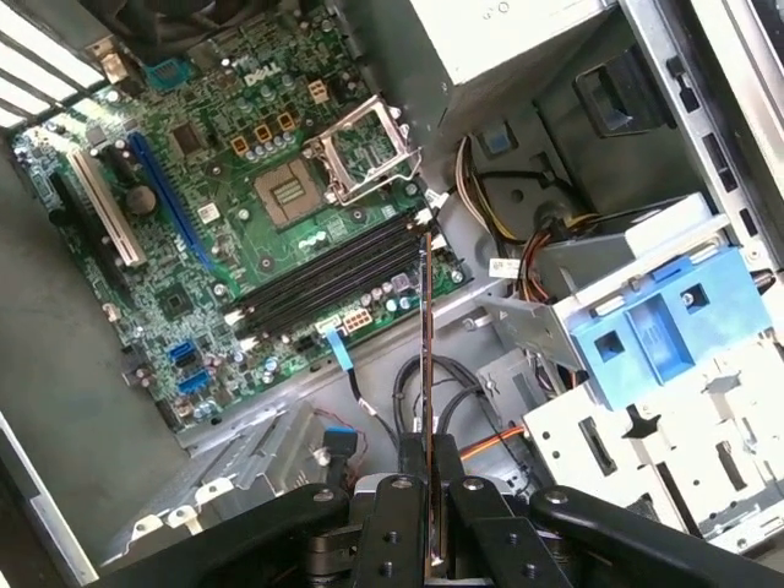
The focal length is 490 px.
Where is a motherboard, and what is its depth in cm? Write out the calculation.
Position in the image: (233, 192)
Edges: (87, 277), (397, 124)
Size in the image = sqrt((397 - 87)**2 + (277 - 124)**2) = 346 px
Actual size ~ 24.8 cm
Distance from the camera = focal length * actual size / size in the image = 490 * 24.8 / 346 = 35.1 cm
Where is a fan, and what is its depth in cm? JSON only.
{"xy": [159, 30], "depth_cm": 27.1}
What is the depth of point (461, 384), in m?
0.361
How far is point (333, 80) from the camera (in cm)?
34.9
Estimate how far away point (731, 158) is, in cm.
20.9
